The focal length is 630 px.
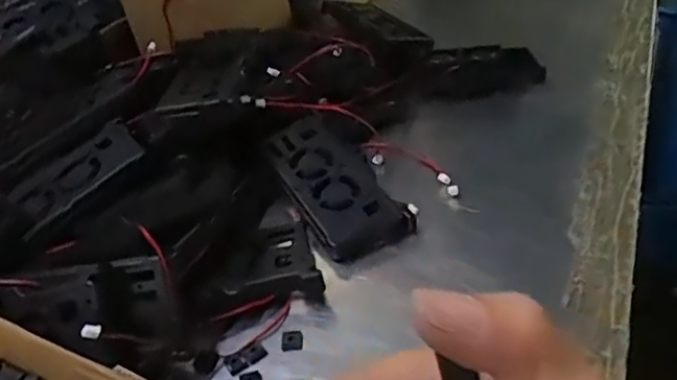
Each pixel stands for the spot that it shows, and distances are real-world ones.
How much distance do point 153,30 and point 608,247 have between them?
517 millimetres

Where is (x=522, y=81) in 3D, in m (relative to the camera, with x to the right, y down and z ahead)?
(0.179, -0.105, 0.612)

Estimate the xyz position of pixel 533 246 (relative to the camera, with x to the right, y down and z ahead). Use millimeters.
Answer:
(135, 39, 437)

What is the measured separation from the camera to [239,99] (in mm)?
542

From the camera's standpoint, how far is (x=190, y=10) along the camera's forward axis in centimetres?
66.3

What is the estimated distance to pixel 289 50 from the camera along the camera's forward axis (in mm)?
650

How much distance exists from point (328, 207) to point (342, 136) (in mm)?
84

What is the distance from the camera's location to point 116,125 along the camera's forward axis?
19.87 inches

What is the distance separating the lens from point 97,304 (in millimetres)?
387

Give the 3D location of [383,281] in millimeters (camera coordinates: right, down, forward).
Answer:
(32, 64, 442)

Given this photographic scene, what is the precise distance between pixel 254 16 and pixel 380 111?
0.287 metres

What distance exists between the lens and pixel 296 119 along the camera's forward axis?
1.810 feet

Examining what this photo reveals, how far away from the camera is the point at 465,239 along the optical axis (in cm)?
45.8

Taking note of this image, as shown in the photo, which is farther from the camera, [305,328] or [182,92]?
[182,92]

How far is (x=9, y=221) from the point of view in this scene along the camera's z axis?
45.0cm

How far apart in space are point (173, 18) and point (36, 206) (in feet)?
0.966

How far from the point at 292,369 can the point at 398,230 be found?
5.24 inches

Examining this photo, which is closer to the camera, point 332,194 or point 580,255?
point 580,255

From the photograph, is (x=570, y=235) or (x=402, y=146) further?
(x=402, y=146)

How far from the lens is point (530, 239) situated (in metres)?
0.443

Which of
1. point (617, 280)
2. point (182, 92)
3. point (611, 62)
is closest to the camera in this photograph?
point (617, 280)

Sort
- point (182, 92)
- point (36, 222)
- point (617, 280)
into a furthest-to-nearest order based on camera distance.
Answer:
1. point (182, 92)
2. point (36, 222)
3. point (617, 280)

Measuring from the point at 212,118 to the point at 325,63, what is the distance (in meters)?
0.181
